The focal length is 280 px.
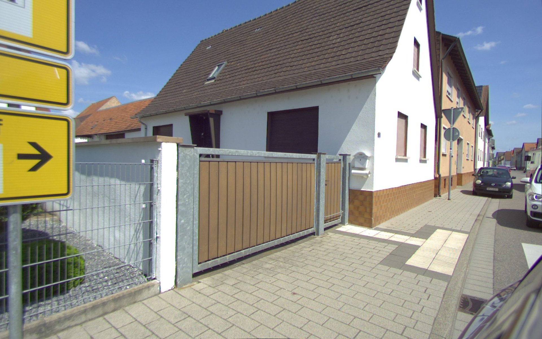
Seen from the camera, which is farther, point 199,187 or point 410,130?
point 410,130

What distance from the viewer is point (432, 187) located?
1155cm

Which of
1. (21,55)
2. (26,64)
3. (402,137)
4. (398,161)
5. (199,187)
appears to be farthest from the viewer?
(402,137)

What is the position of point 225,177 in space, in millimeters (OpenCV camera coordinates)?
(-576, 150, 3830)

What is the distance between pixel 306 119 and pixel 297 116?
316mm

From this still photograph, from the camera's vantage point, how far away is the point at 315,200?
564 centimetres

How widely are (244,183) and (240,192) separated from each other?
0.15 m

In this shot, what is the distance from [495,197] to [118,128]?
24.1m

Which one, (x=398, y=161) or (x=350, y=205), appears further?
(x=398, y=161)

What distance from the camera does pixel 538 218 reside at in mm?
6620

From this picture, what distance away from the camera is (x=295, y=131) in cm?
803

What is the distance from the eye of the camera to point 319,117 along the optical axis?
24.0 feet

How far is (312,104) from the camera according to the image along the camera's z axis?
24.5ft

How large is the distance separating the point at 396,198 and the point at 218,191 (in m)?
5.69

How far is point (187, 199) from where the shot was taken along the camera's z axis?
3.28 m

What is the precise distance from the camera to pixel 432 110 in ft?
36.5

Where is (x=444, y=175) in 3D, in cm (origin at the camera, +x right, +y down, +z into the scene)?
(874, 41, 1386)

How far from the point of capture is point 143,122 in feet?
44.1

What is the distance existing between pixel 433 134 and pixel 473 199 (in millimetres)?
3370

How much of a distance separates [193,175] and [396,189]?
20.0ft

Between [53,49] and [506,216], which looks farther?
[506,216]

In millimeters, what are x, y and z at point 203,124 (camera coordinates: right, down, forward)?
(-2428, -1524, 10671)

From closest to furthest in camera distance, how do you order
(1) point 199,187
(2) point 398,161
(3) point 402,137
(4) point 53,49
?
(4) point 53,49 → (1) point 199,187 → (2) point 398,161 → (3) point 402,137
